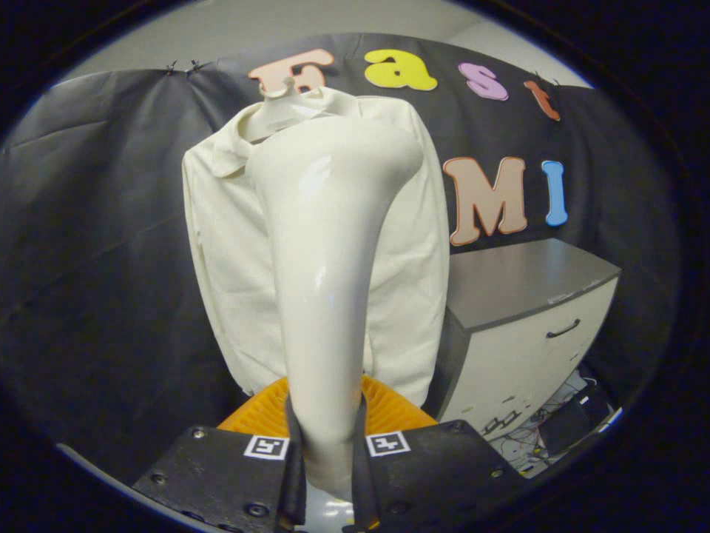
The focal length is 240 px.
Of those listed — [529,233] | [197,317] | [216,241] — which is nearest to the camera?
[216,241]

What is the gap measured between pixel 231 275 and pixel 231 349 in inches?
6.81

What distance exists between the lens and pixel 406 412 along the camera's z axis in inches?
3.35

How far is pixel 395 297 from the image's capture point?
32.0 centimetres

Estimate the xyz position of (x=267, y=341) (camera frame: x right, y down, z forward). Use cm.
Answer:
(-13.5, 13.4, 34.3)

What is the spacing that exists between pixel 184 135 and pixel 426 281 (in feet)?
2.381

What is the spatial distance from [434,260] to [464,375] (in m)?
0.225

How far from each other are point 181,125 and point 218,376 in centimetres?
82.7

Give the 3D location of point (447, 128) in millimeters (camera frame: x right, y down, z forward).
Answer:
(266, -432, 525)

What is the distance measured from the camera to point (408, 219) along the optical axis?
0.978ft

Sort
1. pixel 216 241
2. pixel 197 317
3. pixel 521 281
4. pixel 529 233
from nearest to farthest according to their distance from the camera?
pixel 216 241 → pixel 521 281 → pixel 197 317 → pixel 529 233

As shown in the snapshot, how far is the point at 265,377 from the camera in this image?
1.171 ft

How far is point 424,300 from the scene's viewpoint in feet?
1.060

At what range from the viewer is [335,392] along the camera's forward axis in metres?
0.087

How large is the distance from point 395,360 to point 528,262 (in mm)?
406

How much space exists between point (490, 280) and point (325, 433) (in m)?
0.433

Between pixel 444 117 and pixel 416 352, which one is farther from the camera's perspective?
pixel 444 117

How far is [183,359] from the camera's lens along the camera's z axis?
17.83 inches

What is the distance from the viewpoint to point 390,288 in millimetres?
315

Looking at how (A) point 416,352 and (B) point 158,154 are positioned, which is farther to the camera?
(B) point 158,154

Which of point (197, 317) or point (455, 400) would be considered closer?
point (455, 400)

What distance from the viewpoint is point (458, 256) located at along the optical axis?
0.556m

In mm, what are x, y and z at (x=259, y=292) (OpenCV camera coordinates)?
(-131, 40, 316)
